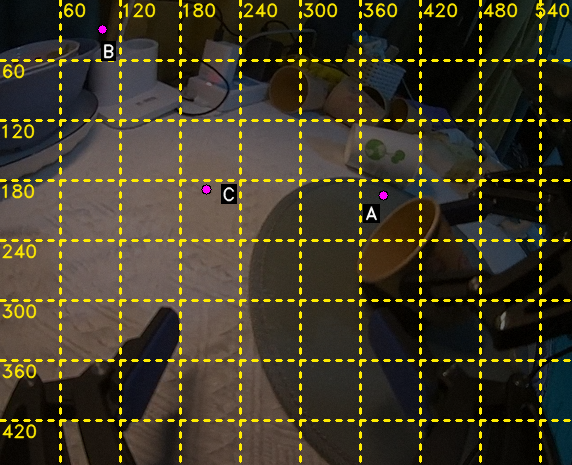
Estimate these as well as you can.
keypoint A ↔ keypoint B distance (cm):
38
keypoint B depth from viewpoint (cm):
20
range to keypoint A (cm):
30
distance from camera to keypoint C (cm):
22
